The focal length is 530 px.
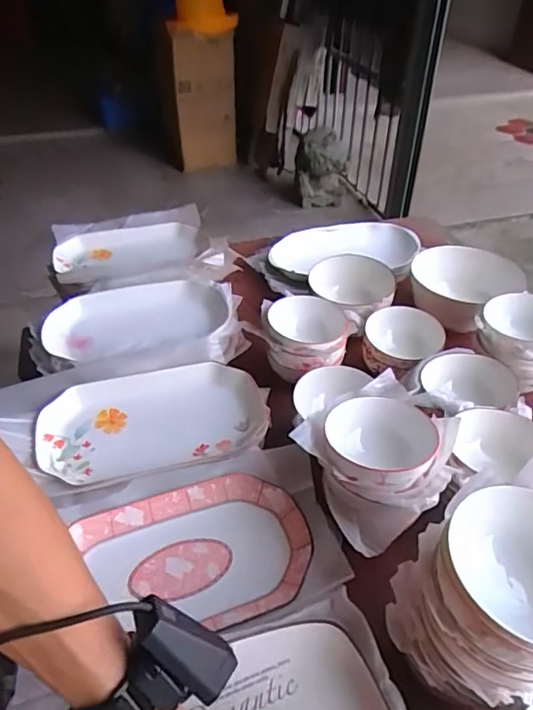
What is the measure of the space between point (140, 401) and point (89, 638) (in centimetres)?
46.6

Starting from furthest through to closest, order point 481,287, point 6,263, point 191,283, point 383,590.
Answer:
point 6,263 → point 481,287 → point 191,283 → point 383,590

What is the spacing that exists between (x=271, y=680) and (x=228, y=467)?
244 millimetres

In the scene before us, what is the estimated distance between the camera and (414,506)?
554mm

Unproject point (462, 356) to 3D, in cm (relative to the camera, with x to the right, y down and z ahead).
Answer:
(28.8, 0.2, 77.4)

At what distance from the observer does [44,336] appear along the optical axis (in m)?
0.838

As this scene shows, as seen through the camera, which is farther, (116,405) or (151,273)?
(151,273)

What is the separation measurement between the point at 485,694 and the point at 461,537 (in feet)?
0.377

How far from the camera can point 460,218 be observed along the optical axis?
8.360ft

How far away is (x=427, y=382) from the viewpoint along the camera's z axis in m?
0.778

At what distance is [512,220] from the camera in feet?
8.060

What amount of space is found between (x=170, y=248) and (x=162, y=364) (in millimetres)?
424

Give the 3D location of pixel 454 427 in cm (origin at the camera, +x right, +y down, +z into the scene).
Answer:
(21.3, 8.3, 59.9)

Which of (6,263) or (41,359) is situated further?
(6,263)

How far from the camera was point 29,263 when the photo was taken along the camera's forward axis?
2153mm

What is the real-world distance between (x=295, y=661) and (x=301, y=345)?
0.426m

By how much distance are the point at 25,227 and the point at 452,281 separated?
1917 mm

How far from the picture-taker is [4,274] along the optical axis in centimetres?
209.9

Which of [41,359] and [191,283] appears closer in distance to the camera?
[41,359]

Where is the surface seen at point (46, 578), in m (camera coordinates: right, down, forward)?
(-0.127, 0.129, 0.304)

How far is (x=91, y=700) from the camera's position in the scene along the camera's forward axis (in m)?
0.305

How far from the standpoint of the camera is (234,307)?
0.916 meters

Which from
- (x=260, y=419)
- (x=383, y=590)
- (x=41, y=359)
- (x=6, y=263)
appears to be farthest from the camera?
(x=6, y=263)
